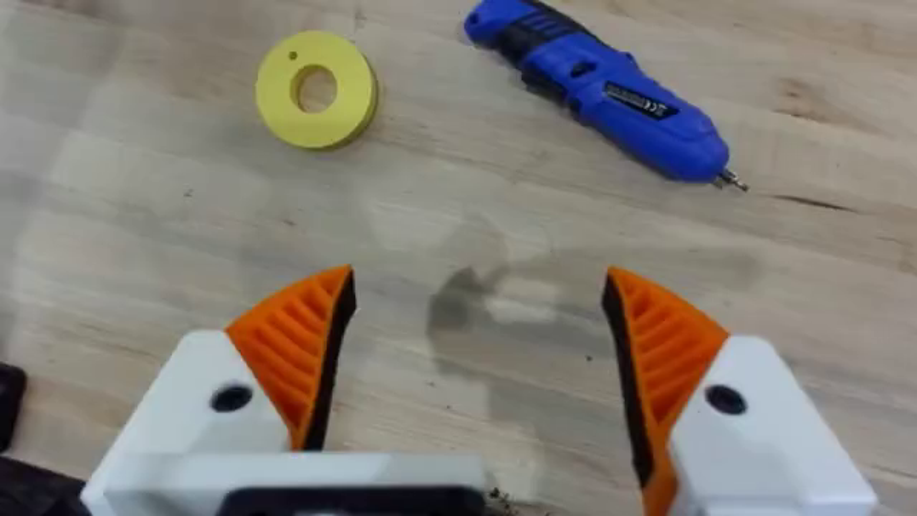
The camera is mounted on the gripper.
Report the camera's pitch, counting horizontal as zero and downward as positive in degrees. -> 85
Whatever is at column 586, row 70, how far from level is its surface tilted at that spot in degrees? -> 2
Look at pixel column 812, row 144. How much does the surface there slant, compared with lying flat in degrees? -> 0
